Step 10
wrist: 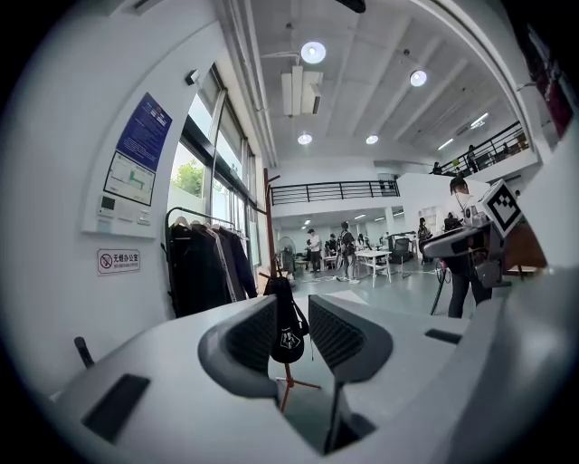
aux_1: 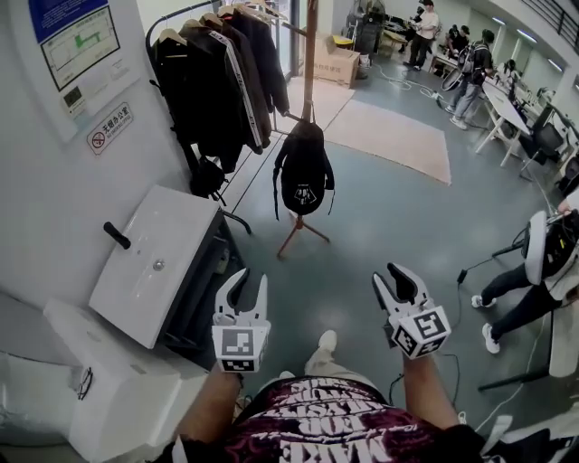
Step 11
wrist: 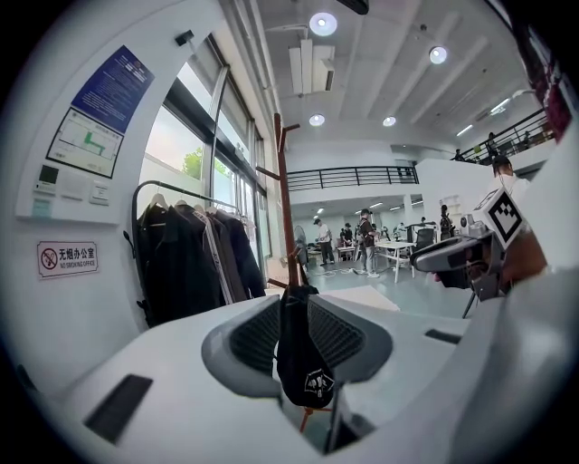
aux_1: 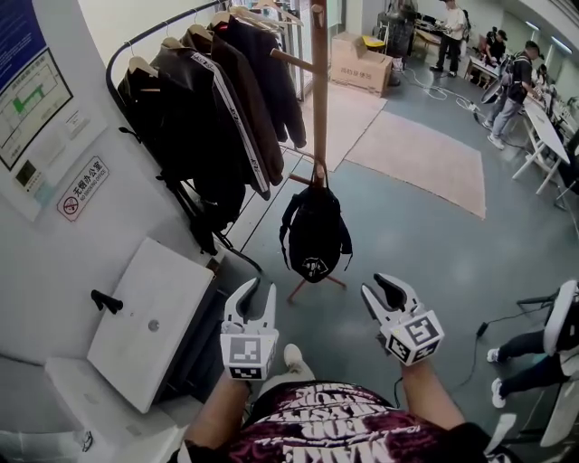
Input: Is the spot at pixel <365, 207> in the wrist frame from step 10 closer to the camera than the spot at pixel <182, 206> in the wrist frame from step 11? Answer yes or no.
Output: no
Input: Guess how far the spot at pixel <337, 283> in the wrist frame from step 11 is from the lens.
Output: ~2.90 m
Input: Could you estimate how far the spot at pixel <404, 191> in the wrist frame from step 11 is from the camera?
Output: ~4.46 m
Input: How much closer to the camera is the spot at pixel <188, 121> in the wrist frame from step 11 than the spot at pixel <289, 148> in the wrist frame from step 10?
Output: 4.29 m
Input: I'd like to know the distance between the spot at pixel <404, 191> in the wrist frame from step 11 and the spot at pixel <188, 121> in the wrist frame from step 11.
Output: ~6.65 m
